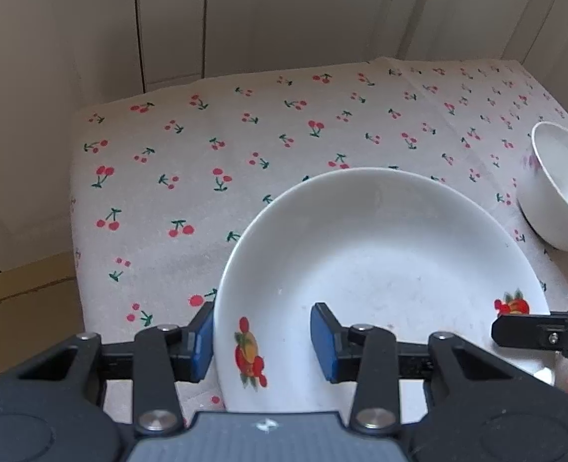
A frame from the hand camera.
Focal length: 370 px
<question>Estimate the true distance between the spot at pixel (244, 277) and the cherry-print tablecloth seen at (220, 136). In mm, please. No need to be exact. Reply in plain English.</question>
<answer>Around 124 millimetres.</answer>
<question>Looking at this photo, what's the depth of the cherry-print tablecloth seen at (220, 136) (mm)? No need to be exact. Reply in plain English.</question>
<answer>Looks like 240 millimetres.</answer>
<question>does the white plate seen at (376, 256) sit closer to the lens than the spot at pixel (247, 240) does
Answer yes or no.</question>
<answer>No</answer>
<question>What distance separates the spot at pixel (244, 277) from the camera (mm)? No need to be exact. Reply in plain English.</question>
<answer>Maybe 151 millimetres.</answer>
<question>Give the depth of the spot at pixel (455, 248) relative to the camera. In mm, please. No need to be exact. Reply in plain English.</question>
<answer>I'd estimate 193 millimetres.</answer>
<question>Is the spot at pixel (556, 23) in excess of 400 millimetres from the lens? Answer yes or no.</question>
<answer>Yes</answer>
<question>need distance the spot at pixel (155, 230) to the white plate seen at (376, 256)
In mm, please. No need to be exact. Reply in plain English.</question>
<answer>Approximately 120 millimetres.</answer>
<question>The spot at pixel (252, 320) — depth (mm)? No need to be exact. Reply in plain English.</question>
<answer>I'd say 152 millimetres.</answer>
